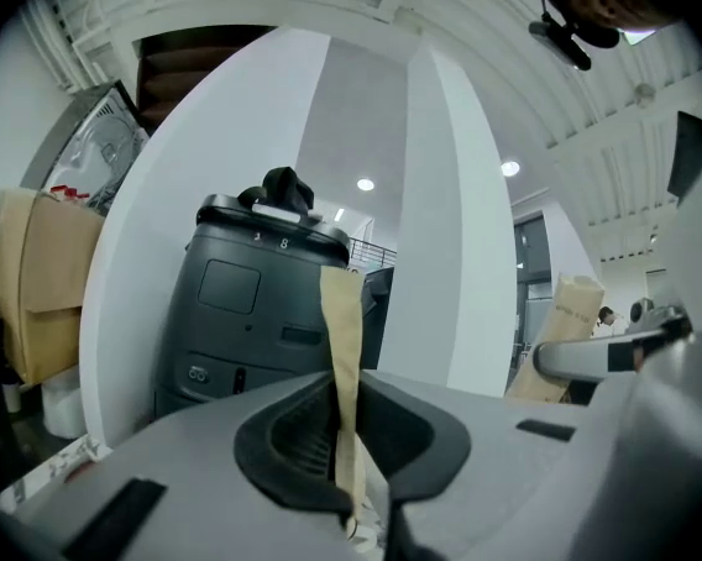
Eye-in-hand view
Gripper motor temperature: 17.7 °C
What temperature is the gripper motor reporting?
The gripper motor is reporting 17.7 °C.
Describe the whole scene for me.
A gripper with two black fingers holds a tan strip in a bright indoor space with white walls and columns. Behind it stands a large dark, rounded piece of equipment, with a cardboard box on the left. On the right are a tan package and, further back, a person with dark hair.
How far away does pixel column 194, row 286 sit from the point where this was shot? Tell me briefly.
Pixel column 194, row 286 sits about 40.7 cm away.
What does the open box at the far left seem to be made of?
It seems to be made of brown cardboard.
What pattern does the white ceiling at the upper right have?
It has a pattern of parallel ridges.
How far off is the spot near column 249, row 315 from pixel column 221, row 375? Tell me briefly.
~17.9 cm
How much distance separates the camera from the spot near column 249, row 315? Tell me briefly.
About 44.6 cm.
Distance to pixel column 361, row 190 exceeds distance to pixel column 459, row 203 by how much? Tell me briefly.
536.4 cm farther.
